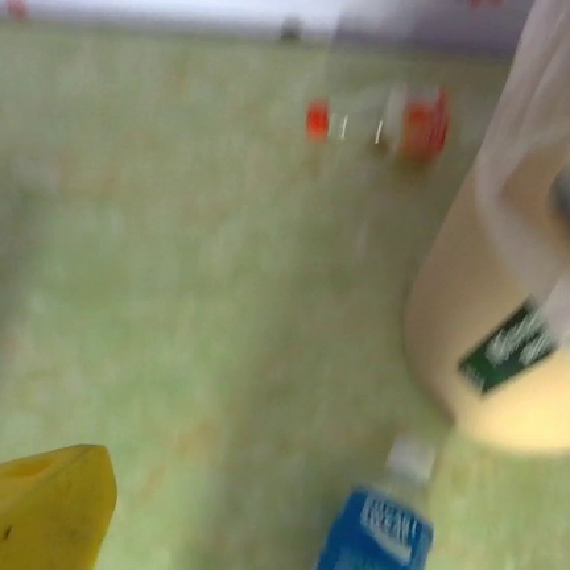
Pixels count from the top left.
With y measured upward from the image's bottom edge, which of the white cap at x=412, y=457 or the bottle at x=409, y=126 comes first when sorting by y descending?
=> The bottle.
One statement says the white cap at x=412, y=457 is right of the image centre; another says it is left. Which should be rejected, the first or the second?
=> The second.
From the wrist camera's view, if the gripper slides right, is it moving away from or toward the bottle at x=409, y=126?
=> Toward.
